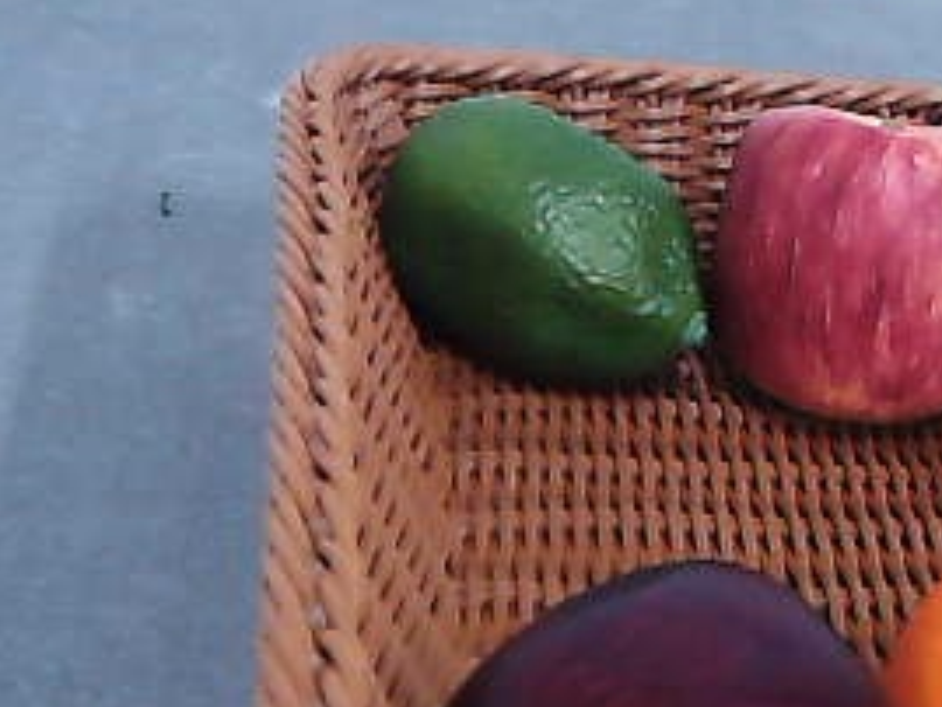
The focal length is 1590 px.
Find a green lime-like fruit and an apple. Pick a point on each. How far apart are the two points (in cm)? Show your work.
Green lime-like fruit: pixel (537, 250), depth ≈ 34.6 cm
Apple: pixel (873, 243), depth ≈ 33.5 cm
Gap in the image plane ≈ 7.1 cm
Depth gap = 34.6 - 33.5 = 1.1 cm
Distance = √(gap in the image plane² + depth gap²) = √(7.1² + 1.1²) = 7.2 cm
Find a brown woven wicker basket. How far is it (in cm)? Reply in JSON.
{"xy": [446, 498], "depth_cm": 33.2}
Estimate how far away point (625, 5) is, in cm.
64.5
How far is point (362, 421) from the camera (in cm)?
26.9
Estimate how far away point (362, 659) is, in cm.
21.1
